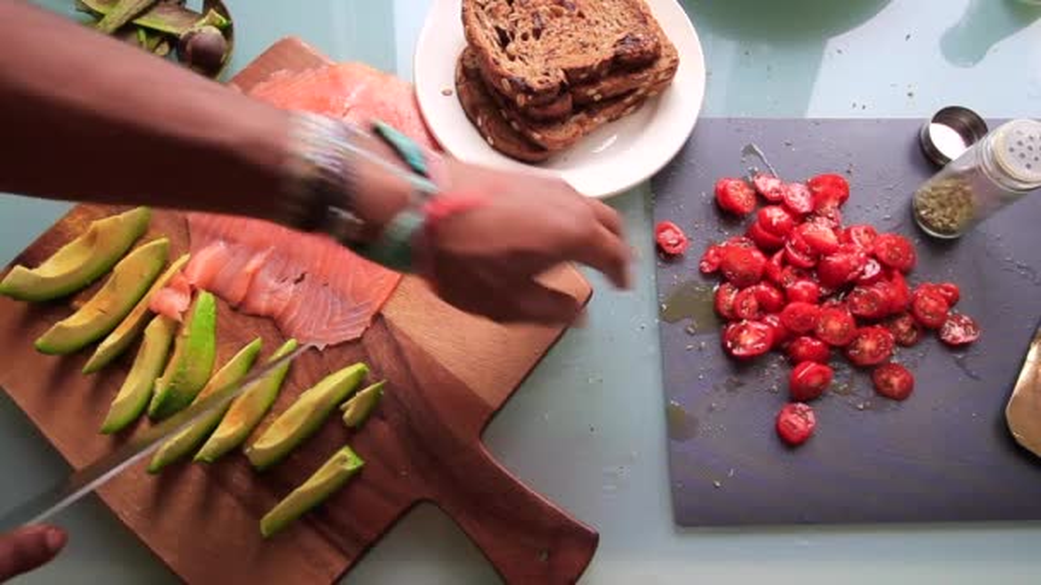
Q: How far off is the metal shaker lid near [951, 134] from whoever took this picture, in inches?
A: 34.4 in
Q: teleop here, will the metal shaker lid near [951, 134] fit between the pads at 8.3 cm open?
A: yes
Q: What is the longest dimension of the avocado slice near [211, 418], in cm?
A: 10.0 cm
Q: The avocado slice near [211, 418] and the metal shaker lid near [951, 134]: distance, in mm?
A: 540 mm
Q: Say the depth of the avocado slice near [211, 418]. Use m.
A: 0.737 m
